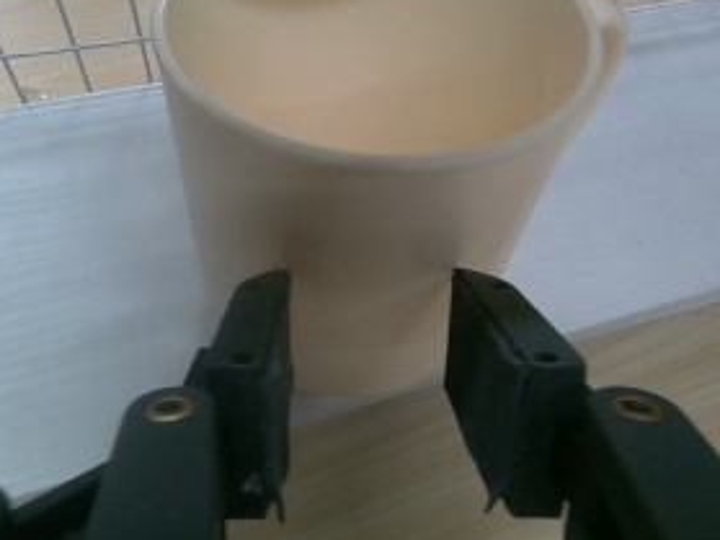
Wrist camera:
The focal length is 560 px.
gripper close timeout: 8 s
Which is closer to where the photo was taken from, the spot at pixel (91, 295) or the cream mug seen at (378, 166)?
cream mug seen at (378, 166)

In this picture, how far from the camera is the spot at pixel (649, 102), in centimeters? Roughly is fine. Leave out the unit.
25

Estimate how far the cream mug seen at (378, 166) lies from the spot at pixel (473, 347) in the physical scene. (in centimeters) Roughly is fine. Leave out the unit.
3

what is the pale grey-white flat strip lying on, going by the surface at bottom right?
It's lying on a light wood-grain surface.

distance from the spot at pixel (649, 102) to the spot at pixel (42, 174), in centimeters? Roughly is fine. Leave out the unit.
25

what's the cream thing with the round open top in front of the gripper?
A mug

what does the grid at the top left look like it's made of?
Metal wire

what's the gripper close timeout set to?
The gripper close timeout is 8 s.

